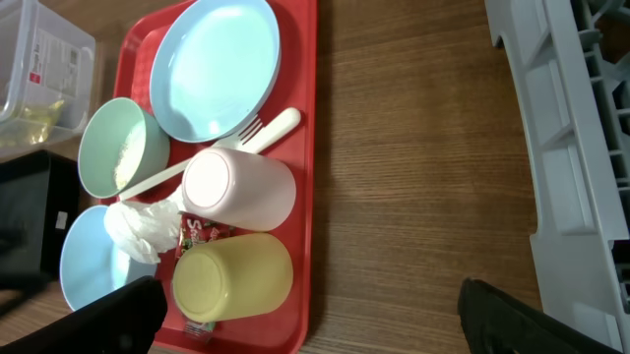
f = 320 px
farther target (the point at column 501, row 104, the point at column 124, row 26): the point at column 124, row 26
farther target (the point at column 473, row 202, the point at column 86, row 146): the point at column 86, row 146
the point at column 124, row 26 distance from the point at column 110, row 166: 9.1 in
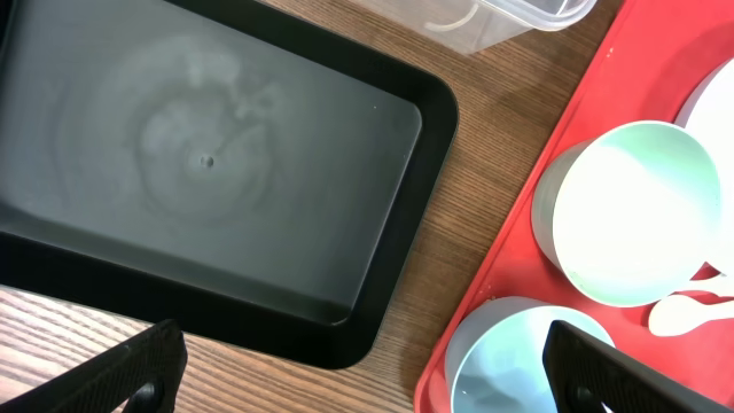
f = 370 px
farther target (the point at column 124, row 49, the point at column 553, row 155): the point at column 553, row 155
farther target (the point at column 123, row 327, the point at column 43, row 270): the point at column 123, row 327
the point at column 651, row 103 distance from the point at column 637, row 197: 2.8 in
